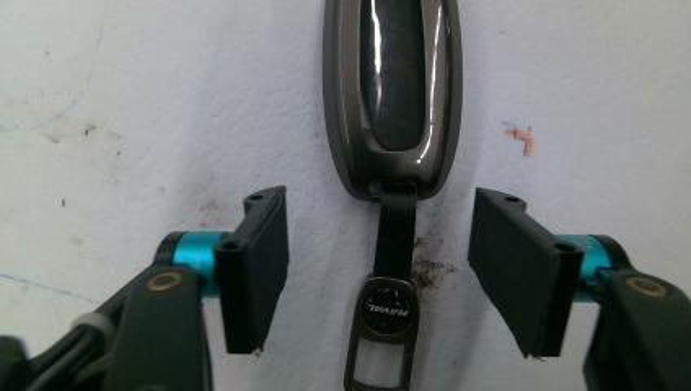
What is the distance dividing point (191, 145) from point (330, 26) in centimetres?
6.3

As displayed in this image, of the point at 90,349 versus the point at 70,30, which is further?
the point at 70,30

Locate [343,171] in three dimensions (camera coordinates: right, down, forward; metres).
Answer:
(-0.001, -0.007, 0.107)

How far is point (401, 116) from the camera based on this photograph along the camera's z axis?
0.101 metres

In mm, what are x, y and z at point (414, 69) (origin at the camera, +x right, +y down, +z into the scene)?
(20, -36, 100)

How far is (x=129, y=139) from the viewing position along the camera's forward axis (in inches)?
5.03

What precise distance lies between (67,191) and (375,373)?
0.129 m

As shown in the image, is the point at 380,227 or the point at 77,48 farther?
the point at 77,48

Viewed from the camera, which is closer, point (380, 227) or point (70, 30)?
point (380, 227)

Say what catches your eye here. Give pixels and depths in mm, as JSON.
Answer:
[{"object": "key fob", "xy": [395, 90], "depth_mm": 101}]

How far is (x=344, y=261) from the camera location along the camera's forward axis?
4.77 inches

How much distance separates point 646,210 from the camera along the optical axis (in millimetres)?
112

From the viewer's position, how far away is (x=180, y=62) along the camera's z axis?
125 millimetres

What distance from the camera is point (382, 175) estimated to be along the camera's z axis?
0.103 m

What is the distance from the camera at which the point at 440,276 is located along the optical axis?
0.118 metres

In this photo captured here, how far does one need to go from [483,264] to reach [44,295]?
0.156m

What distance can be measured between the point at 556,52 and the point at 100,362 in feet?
0.466

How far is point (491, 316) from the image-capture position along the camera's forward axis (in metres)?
0.117
